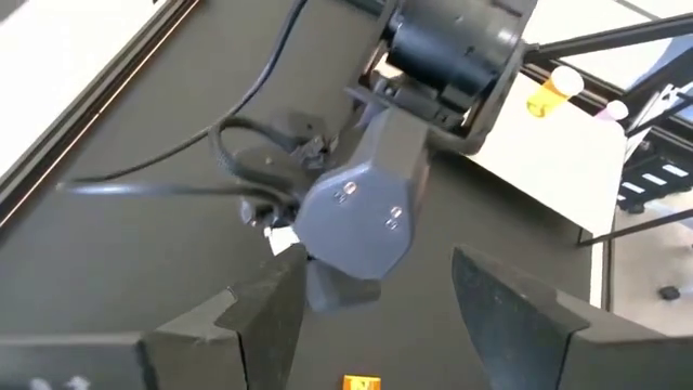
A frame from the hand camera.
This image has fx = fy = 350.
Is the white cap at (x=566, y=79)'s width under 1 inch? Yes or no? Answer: No
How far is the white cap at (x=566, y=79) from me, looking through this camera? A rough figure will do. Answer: 19 inches
